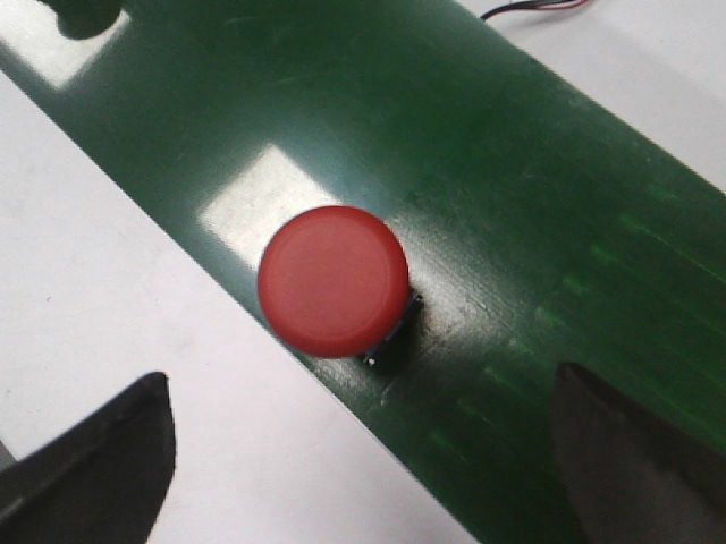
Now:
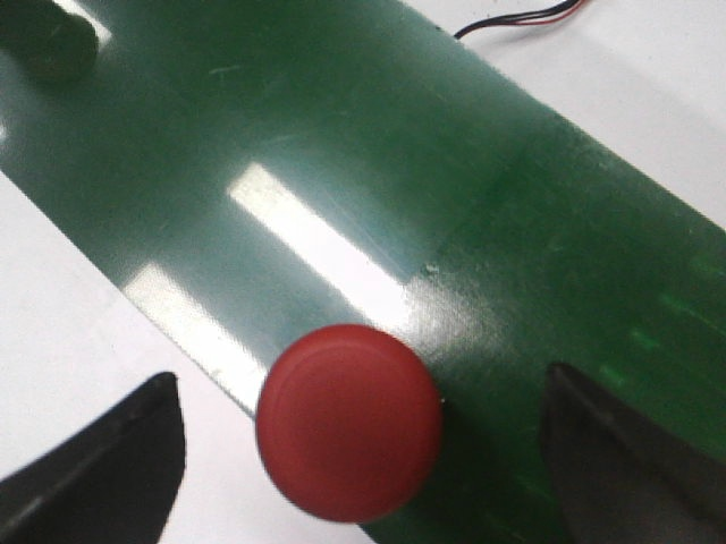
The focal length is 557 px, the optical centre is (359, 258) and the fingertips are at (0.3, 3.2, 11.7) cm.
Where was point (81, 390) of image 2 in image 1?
[127, 343]
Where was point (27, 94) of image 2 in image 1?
[65, 41]
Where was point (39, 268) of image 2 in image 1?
[85, 224]
